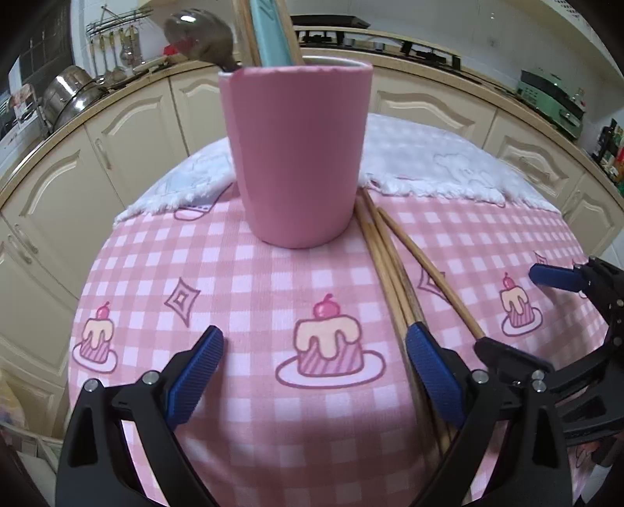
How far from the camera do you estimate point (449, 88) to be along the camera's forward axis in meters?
0.447

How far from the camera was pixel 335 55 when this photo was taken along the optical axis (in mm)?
487

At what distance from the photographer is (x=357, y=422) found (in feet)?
0.313

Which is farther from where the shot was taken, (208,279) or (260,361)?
(208,279)

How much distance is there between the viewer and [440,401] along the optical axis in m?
0.071

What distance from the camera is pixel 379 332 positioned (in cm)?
12.4

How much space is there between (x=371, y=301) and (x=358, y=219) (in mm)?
66

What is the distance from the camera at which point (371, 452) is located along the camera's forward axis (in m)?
0.085

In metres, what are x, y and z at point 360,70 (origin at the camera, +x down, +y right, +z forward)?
(-0.082, 0.020, 0.078)

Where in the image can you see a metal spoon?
(199,37)

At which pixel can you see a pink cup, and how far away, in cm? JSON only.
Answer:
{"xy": [298, 155], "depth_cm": 10.3}

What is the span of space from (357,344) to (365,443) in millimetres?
53

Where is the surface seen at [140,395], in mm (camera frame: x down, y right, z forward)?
(45, -58, 55)

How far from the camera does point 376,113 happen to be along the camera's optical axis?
1.971 feet

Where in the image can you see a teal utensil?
(269,31)

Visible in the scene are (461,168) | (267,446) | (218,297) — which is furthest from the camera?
(461,168)

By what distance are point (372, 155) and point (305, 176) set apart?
0.480ft

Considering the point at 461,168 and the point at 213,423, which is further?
the point at 461,168

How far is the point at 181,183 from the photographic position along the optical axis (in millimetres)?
198

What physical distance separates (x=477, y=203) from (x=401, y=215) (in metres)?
0.101
